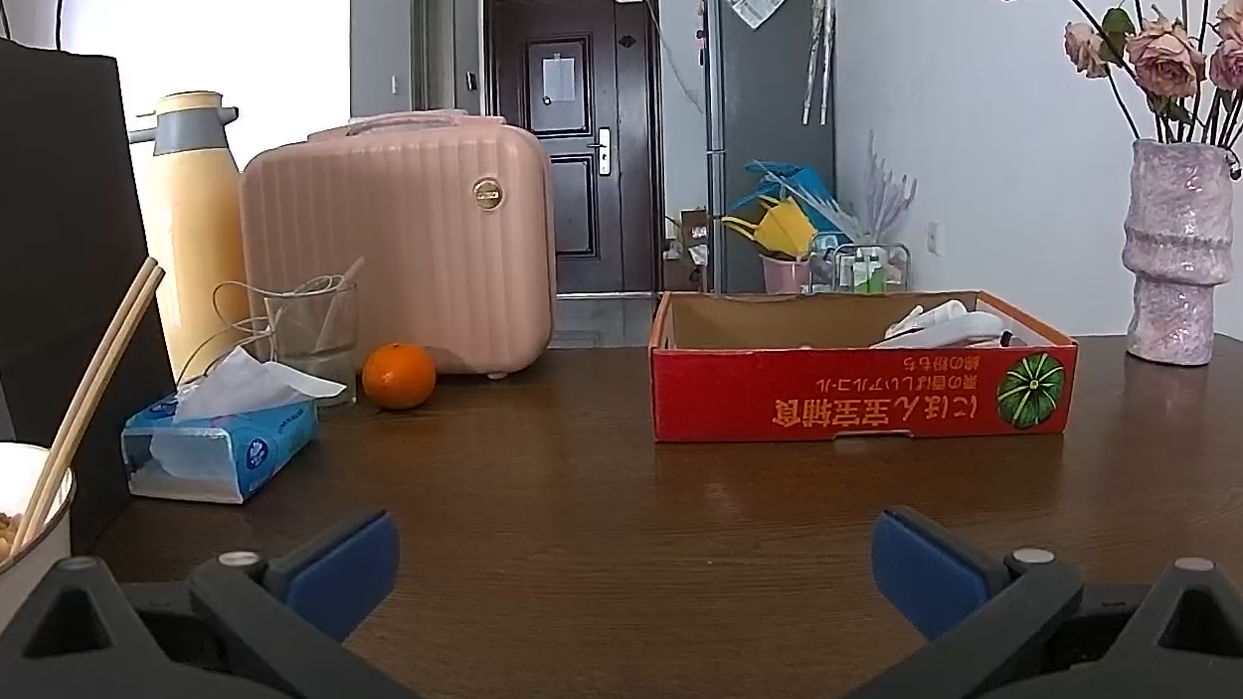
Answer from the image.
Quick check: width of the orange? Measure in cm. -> Around 7cm
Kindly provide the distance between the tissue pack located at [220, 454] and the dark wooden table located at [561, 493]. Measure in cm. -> Around 22cm
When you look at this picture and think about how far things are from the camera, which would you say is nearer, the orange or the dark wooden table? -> The dark wooden table
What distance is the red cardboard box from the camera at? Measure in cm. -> Around 50cm
